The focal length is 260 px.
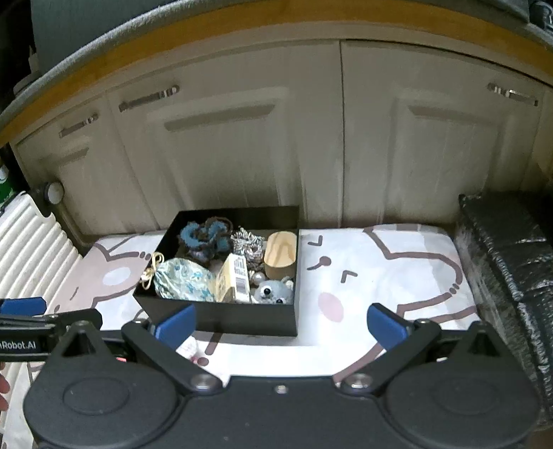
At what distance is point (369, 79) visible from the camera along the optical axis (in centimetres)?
27.3

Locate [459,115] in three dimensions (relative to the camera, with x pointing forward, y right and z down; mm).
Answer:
(255, 231, -144)

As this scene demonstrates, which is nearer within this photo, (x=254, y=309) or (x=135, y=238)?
(x=254, y=309)

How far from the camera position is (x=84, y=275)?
438 mm

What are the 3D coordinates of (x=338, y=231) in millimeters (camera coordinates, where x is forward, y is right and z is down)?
(423, 102, 11)

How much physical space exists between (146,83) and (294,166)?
0.915 ft

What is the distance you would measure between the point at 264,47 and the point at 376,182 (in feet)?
0.80

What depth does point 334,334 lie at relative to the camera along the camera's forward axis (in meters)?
0.28

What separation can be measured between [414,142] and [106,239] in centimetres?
63.2

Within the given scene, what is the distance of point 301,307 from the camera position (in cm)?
32.4

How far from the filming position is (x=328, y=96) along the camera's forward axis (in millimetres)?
306

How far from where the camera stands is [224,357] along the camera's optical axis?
274 millimetres

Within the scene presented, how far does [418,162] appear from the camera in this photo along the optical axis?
1.055 feet

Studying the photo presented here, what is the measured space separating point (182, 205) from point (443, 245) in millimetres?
460

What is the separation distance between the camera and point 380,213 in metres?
0.40

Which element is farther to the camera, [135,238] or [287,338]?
[135,238]

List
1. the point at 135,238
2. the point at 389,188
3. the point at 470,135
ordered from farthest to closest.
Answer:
1. the point at 135,238
2. the point at 389,188
3. the point at 470,135

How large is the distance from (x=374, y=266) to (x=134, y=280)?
1.289ft

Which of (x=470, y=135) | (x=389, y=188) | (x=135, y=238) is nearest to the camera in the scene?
(x=470, y=135)

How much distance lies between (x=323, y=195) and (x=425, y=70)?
0.801 feet

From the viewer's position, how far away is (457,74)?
0.731ft

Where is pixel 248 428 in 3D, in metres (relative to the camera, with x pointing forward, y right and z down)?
(0.039, -0.006, 0.039)

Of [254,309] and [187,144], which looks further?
[187,144]
